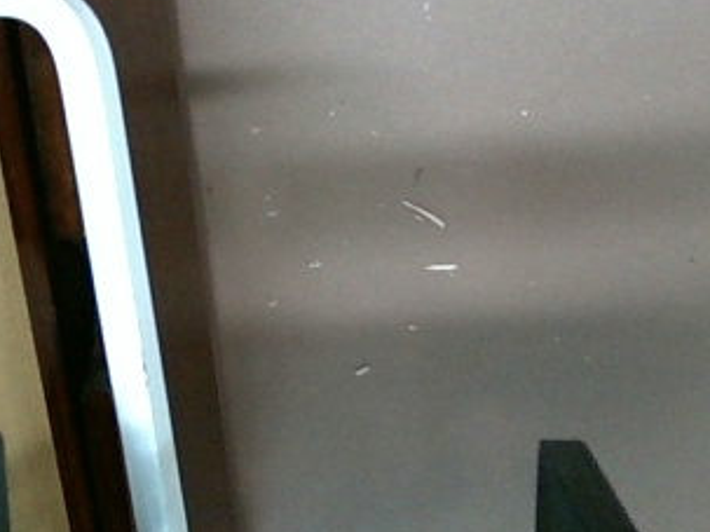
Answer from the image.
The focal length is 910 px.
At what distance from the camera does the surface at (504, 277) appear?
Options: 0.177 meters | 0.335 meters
0.335 meters
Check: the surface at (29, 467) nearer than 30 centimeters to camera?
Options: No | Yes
Yes
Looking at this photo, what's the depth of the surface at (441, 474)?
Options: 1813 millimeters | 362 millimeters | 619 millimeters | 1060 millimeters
362 millimeters
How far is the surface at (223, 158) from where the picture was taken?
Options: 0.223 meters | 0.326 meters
0.326 meters
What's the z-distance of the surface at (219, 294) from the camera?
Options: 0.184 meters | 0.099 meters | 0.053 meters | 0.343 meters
0.343 meters
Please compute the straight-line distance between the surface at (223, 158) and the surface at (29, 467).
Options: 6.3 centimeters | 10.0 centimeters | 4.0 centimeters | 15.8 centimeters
15.8 centimeters
